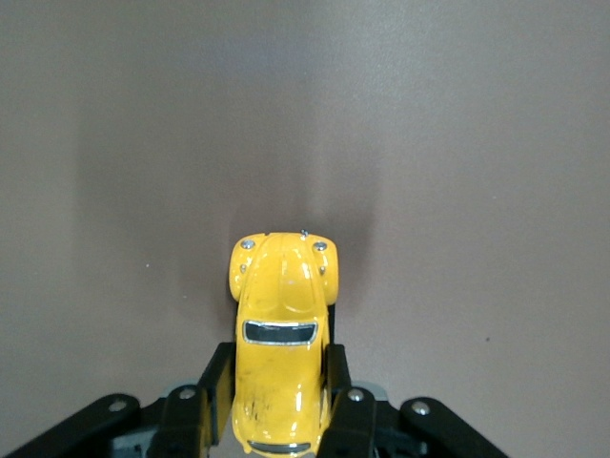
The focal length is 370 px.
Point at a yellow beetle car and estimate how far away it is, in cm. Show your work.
Pixel: (282, 334)
Edges: (236, 343), (327, 343)
Apparent size = 327 - 236 = 91 px
True size ≈ 3.5 cm
Depth = focal length * true size / apparent size = 370 * 3.5 / 91 = 14.2 cm
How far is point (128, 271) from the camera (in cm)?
17.2
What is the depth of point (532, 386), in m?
0.183
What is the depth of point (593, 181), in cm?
17.6
